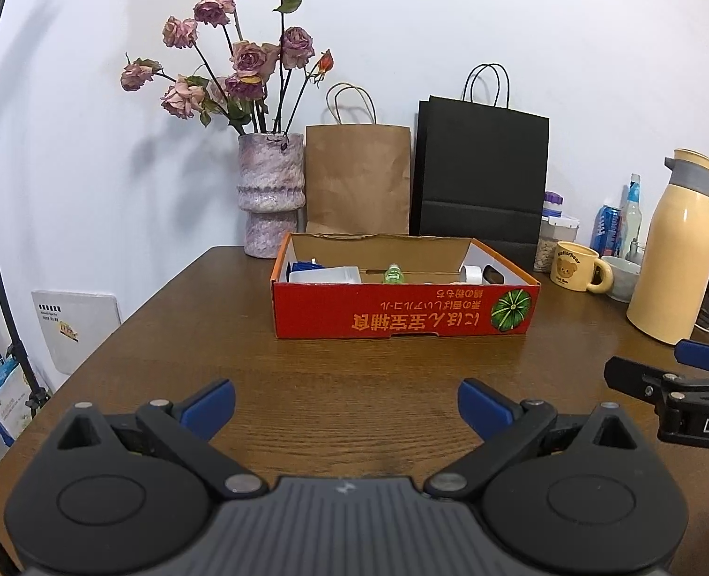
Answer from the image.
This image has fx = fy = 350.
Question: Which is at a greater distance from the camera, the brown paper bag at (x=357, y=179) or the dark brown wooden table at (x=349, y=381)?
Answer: The brown paper bag

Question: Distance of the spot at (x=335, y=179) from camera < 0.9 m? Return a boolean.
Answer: True

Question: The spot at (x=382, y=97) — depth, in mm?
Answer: 657 mm

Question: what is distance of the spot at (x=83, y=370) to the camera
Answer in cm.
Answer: 30.0 cm

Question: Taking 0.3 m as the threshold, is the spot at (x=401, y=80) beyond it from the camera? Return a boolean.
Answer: True

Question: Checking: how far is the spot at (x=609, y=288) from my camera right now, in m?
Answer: 0.554 m

